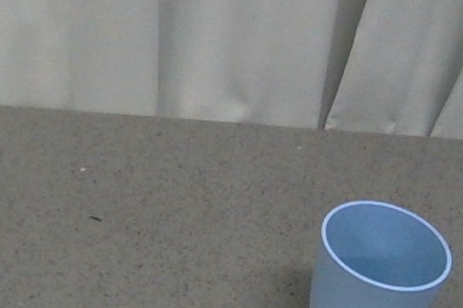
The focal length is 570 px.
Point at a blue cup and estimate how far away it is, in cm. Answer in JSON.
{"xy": [383, 264], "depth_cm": 40.0}
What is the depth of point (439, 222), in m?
0.540
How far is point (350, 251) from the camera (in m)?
0.399
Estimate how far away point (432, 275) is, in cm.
35.5
